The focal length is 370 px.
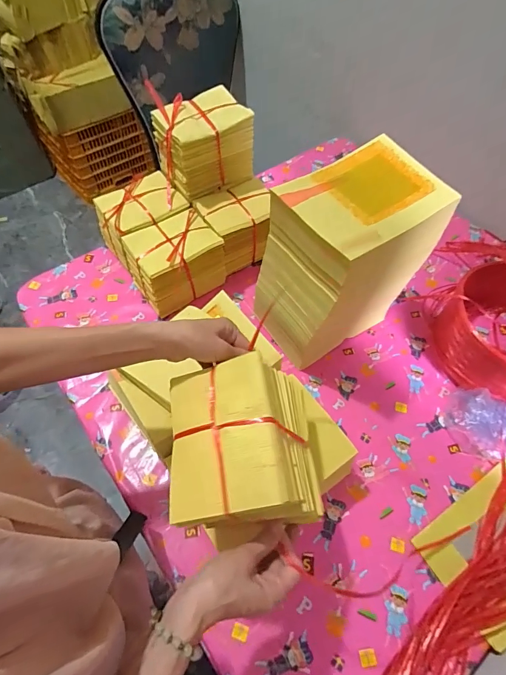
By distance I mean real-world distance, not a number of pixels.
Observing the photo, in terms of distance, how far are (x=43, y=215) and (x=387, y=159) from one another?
1935mm

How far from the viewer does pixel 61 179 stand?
6.719ft

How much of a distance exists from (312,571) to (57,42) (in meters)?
2.166

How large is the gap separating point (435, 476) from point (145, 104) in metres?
1.376

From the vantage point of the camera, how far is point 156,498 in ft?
1.950

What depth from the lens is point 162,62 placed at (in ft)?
3.626

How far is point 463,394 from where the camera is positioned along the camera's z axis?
2.181ft

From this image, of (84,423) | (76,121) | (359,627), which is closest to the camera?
(359,627)

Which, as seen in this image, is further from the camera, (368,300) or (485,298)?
(485,298)

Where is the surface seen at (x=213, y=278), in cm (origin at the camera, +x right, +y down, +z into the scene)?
(-8.4, -12.4, 78.4)

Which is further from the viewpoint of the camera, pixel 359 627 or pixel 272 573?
pixel 359 627

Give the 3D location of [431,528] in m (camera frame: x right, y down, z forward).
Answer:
(0.278, 0.297, 0.580)

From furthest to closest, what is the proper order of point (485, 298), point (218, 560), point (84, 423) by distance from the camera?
point (485, 298) > point (84, 423) > point (218, 560)

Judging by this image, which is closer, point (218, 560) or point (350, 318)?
point (218, 560)

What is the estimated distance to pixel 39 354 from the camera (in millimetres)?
373

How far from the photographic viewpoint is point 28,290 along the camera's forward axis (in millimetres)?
785

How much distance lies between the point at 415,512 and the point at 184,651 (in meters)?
0.427

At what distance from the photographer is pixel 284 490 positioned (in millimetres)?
343

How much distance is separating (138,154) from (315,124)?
1097mm

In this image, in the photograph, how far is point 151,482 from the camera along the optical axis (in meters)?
0.607

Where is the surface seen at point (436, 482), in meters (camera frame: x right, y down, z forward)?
(0.306, 0.241, 0.620)

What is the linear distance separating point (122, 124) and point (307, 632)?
2007mm

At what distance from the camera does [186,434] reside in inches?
15.95
